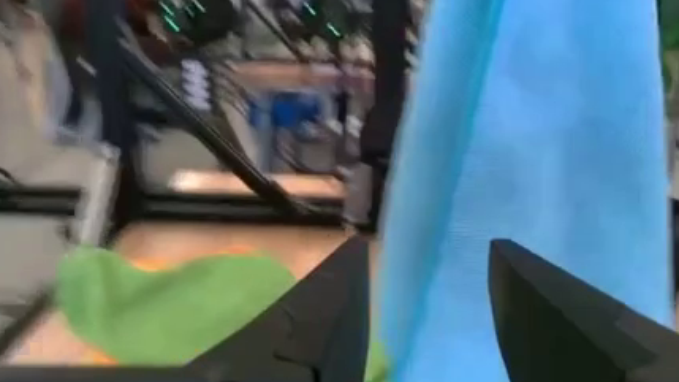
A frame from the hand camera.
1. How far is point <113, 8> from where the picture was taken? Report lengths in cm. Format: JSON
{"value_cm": 60.0}
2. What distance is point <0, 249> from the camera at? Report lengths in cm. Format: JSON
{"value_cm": 60.4}
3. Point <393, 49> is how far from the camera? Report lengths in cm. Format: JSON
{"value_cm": 57.7}
